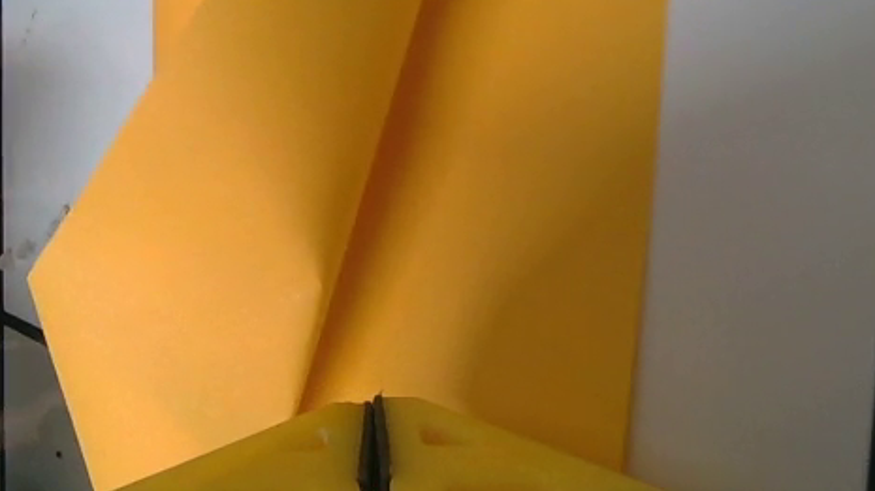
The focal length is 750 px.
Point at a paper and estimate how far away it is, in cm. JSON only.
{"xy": [335, 211], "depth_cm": 9.7}
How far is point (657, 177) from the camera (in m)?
0.09
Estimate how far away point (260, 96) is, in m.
0.09
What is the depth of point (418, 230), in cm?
10.6
